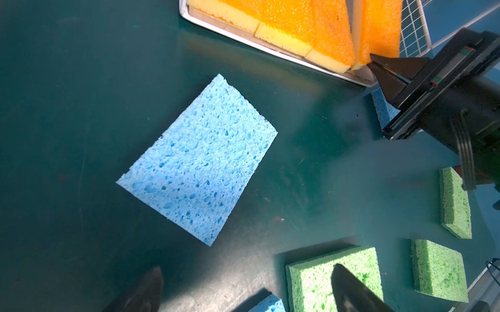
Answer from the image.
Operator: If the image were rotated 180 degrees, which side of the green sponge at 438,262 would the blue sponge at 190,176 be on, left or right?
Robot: right
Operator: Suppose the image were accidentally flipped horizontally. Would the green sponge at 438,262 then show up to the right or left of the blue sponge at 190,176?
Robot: left
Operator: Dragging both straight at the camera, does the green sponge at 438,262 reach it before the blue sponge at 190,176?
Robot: no
